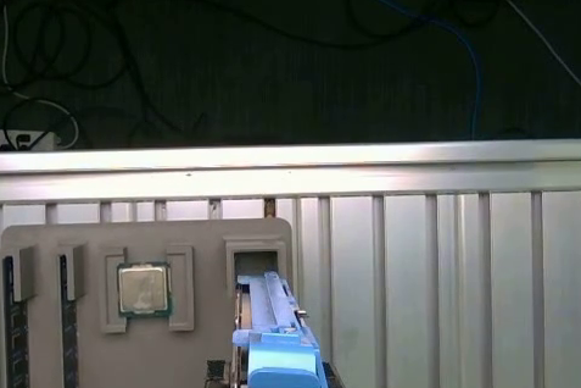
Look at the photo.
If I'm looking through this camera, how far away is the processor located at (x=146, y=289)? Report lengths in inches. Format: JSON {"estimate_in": 13.1}
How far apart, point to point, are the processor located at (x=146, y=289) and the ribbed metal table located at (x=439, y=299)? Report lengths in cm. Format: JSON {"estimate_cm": 21.5}
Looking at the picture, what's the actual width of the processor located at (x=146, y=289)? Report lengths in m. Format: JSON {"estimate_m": 0.036}
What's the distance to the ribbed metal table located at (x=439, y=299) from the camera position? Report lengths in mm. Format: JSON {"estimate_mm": 358}
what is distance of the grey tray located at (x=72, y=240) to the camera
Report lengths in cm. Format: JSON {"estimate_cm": 34.1}
